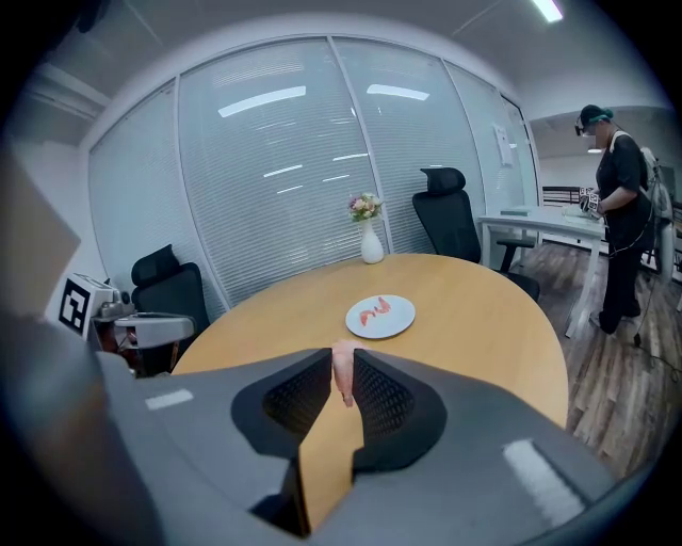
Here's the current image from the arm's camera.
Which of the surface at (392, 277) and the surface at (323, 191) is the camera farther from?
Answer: The surface at (323, 191)
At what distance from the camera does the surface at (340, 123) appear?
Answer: 75.3 cm
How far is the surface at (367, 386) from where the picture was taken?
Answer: 7.8 cm
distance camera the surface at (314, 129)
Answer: 73.9 cm
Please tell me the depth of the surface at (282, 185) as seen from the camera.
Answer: 79.6 cm
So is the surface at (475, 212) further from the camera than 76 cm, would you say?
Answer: Yes
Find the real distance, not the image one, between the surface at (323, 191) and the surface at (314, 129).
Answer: 38.0 cm
